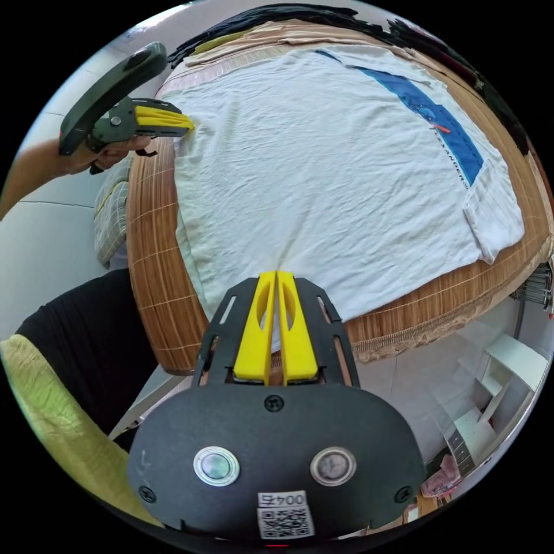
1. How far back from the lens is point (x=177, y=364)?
7.9 inches.
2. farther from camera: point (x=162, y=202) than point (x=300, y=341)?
Yes.
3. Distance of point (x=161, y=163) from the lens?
7.6 inches.
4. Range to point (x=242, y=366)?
2.4 inches.
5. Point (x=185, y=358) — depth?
7.9 inches.
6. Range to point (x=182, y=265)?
7.9 inches.
